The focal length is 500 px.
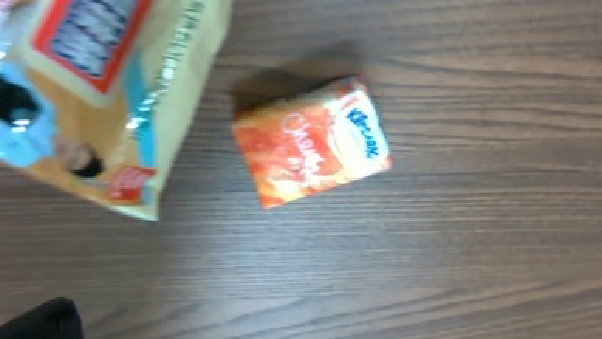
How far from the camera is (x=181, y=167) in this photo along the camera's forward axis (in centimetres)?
29.6

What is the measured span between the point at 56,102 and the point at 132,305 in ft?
0.52

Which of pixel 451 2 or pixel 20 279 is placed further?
pixel 20 279

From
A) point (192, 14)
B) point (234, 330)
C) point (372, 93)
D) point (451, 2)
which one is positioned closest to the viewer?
point (192, 14)

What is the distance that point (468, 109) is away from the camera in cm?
28.8

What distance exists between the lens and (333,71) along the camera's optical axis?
27.5cm

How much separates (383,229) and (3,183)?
0.734ft

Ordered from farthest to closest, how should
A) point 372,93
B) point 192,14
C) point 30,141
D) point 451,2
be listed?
point 372,93
point 451,2
point 30,141
point 192,14

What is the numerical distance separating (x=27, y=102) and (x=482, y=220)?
0.872 ft

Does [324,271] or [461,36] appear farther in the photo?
[324,271]

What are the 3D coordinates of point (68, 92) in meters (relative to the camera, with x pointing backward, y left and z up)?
(-0.232, 0.104, 0.035)

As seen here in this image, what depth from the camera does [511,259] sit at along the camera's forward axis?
33.9cm

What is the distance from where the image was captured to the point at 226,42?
0.27m

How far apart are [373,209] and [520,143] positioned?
3.92 inches

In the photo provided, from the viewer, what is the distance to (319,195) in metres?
0.31

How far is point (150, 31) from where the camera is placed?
0.708ft

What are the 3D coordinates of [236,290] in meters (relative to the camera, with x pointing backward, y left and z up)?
(-0.337, 0.042, -0.079)

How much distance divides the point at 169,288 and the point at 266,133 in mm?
136

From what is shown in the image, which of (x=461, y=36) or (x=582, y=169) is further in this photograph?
(x=582, y=169)

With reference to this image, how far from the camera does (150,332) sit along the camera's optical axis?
347 mm

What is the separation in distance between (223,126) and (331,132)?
6.5cm

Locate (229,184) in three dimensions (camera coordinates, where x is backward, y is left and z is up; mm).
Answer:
(-302, 41, -9)

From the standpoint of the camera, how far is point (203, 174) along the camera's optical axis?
29.8 cm
